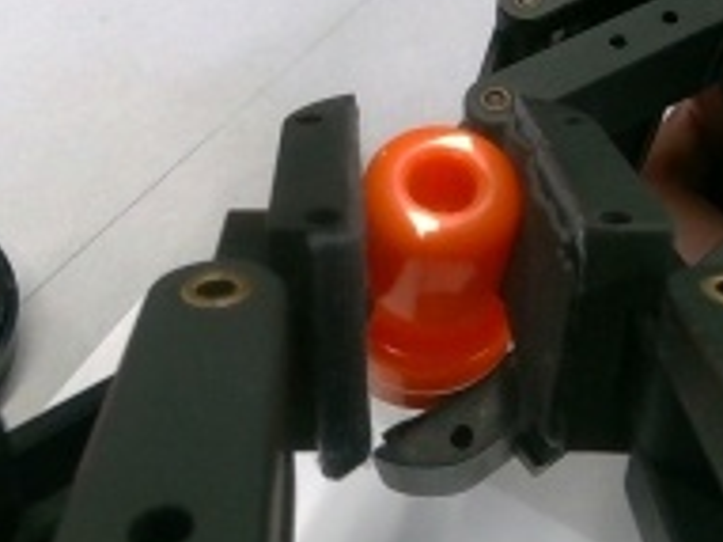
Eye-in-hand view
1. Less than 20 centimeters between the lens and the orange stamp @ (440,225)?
yes
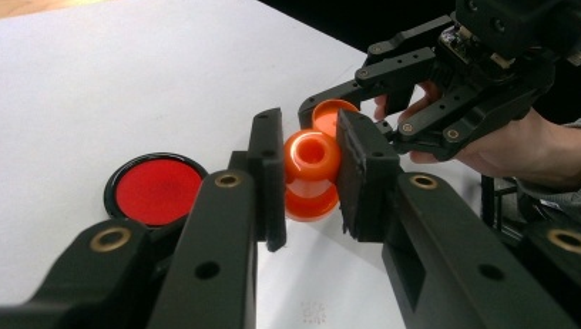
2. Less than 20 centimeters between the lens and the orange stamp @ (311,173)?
yes
